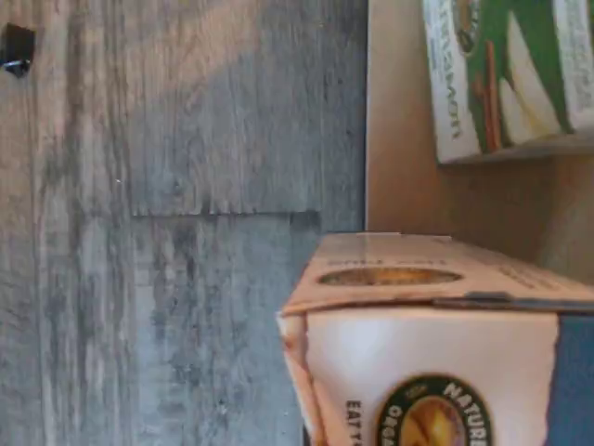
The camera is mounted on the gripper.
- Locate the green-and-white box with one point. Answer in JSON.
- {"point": [510, 64]}
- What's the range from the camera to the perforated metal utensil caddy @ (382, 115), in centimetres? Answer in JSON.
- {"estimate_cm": null}
